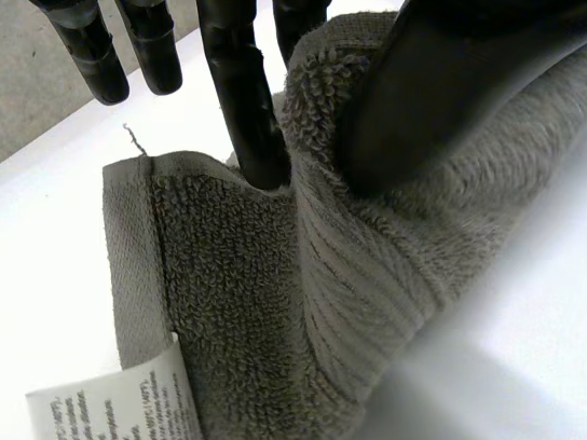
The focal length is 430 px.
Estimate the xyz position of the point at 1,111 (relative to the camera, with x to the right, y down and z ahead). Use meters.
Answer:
(-0.449, -0.167, 0.638)

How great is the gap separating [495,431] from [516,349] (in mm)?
38

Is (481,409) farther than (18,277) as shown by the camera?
No

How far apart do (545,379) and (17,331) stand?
34.6 centimetres

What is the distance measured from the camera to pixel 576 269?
21.3 cm

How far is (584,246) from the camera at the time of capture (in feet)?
0.72

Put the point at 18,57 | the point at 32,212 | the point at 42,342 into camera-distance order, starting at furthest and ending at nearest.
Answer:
the point at 18,57 > the point at 32,212 > the point at 42,342

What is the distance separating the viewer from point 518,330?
0.663 ft

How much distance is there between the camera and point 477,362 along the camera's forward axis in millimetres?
198

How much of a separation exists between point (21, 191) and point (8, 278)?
144 millimetres

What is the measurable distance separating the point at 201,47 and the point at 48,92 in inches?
10.14

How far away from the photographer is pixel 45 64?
2.119ft

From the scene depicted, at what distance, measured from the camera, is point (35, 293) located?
344 mm

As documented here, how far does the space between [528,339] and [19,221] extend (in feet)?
1.53

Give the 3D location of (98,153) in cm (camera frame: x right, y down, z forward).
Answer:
(-22.8, -7.8, 49.0)

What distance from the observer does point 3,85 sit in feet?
2.06

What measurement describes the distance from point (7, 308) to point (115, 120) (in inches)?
11.64

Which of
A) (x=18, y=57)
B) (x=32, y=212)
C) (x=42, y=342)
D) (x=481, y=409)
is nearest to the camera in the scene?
(x=481, y=409)

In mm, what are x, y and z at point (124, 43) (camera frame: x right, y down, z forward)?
(-281, -294, 692)

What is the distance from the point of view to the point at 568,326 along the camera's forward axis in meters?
0.20

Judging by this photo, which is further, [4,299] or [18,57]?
[18,57]

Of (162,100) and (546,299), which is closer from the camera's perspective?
(546,299)

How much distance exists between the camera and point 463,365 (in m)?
0.20
